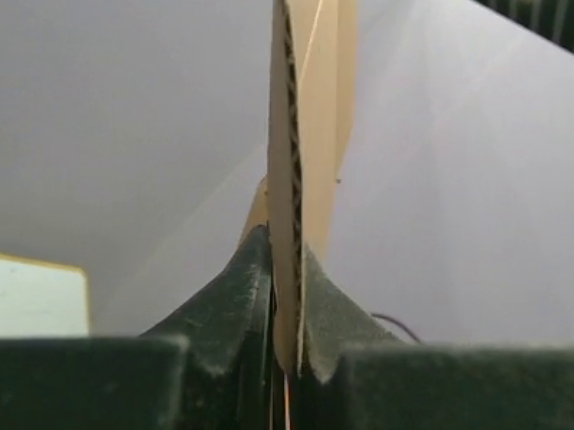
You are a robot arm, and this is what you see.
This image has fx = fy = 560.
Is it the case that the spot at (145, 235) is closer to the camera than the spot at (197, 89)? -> no
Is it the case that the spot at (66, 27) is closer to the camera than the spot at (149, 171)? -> yes
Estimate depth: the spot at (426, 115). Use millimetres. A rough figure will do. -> 957
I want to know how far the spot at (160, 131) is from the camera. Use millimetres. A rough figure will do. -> 903
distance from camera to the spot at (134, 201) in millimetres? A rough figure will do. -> 977
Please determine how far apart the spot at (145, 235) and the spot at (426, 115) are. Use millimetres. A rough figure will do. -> 559
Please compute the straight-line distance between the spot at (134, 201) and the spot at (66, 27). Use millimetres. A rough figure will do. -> 376
